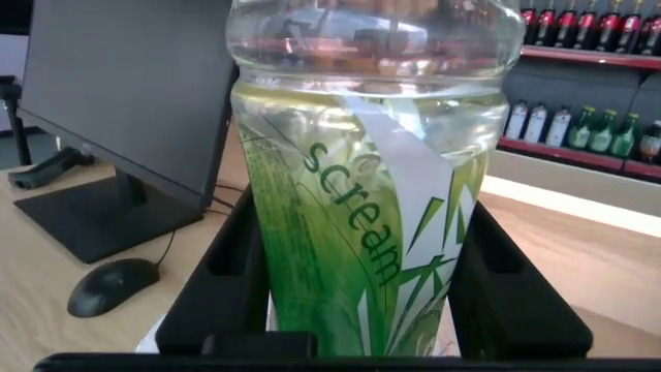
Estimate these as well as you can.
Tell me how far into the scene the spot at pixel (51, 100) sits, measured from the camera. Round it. 47 centimetres
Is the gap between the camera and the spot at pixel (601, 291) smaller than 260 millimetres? no
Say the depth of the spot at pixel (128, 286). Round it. 34 centimetres
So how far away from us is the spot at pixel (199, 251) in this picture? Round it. 44 centimetres
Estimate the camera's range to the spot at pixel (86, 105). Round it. 41 centimetres
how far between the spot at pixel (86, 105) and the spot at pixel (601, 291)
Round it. 66 centimetres
